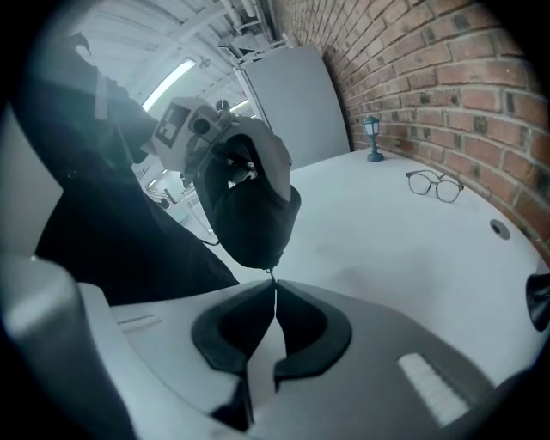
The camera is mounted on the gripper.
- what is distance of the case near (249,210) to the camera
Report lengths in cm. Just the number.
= 9.1
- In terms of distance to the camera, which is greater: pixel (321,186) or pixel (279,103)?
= pixel (279,103)
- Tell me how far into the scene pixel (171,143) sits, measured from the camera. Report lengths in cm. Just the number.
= 11.4
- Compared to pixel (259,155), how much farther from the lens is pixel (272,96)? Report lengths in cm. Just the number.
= 55.0
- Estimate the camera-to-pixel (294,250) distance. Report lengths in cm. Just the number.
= 25.7
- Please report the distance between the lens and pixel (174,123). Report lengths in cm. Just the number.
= 11.0
